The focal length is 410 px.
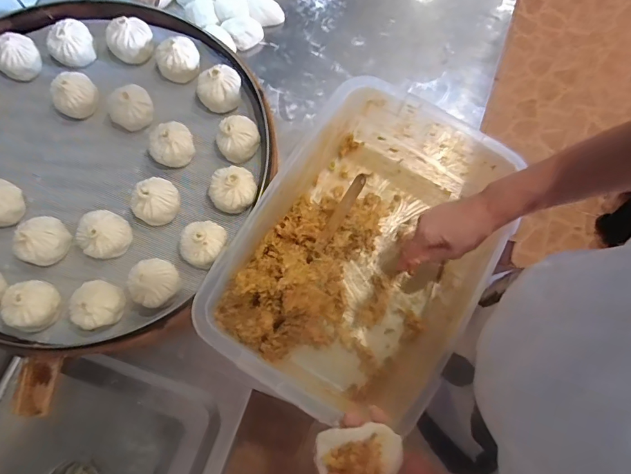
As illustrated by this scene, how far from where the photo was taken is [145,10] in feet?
1.981

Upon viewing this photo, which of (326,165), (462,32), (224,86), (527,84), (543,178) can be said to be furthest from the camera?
(527,84)

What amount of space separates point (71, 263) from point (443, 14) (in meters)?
0.731

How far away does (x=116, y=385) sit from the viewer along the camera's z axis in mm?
582

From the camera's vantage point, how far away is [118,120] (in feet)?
1.830

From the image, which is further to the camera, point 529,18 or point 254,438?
point 529,18

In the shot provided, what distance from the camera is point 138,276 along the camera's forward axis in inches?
19.04

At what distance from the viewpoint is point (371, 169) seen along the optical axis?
66.0 centimetres

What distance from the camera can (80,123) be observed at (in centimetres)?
58.1

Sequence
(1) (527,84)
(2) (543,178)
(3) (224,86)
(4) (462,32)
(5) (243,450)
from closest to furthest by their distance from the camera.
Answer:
(2) (543,178), (3) (224,86), (4) (462,32), (5) (243,450), (1) (527,84)

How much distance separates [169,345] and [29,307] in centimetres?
18.0

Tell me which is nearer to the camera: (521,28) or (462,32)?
(462,32)

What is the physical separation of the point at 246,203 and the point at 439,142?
0.281 m

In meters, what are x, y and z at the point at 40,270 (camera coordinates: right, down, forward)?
(-0.353, 0.043, 0.522)

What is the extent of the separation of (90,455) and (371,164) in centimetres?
75.6

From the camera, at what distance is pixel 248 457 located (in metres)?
1.285

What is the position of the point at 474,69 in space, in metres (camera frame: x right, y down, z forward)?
(0.278, -0.293, 0.709)

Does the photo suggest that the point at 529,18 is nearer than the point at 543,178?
No

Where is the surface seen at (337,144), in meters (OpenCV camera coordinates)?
(0.035, -0.144, 0.634)

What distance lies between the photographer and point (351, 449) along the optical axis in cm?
38.8

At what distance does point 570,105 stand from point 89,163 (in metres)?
1.730

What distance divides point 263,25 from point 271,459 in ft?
4.073

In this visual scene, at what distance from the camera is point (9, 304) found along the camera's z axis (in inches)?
18.69
